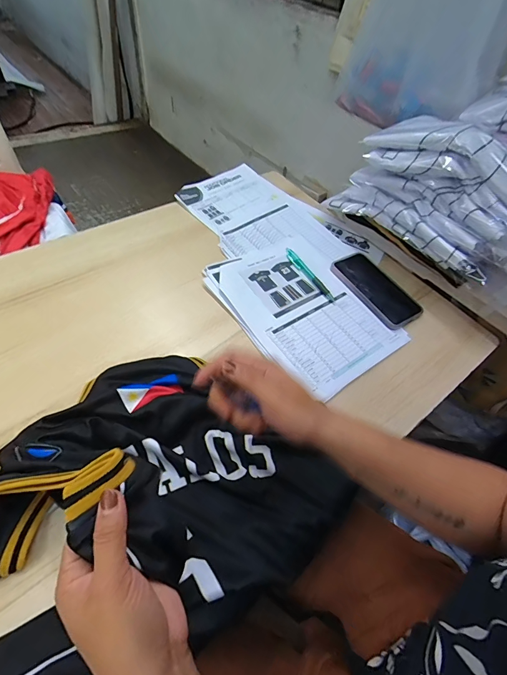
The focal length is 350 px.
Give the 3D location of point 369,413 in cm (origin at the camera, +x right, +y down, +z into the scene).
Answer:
(16.1, 10.6, 48.3)

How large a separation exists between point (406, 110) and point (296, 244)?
13.83 inches

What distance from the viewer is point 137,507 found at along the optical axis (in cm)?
26.6

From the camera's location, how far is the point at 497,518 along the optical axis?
0.330 m

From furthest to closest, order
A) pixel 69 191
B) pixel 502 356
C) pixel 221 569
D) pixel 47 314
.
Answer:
1. pixel 69 191
2. pixel 502 356
3. pixel 47 314
4. pixel 221 569

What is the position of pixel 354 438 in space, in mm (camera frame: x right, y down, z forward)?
(94, 94, 322)

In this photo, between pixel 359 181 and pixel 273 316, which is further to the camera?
pixel 359 181

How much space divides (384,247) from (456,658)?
0.612m

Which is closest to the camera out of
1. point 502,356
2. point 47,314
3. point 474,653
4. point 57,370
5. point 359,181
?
point 474,653

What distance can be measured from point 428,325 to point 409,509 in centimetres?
34.5

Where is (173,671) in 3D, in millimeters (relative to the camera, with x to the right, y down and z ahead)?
(-50, 208, 216)

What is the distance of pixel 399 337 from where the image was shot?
56.4cm

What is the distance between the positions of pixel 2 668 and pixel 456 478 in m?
0.431

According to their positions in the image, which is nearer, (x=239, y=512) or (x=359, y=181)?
(x=239, y=512)

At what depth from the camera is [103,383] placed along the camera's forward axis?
0.430 m

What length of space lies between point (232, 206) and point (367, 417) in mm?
495

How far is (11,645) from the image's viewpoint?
0.301 metres

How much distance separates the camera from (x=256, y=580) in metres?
0.341

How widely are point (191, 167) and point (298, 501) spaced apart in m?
2.342

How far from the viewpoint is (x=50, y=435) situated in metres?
0.376

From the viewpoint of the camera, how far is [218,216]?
69.9cm

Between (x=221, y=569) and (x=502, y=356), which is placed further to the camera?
(x=502, y=356)

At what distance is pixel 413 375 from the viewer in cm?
53.0
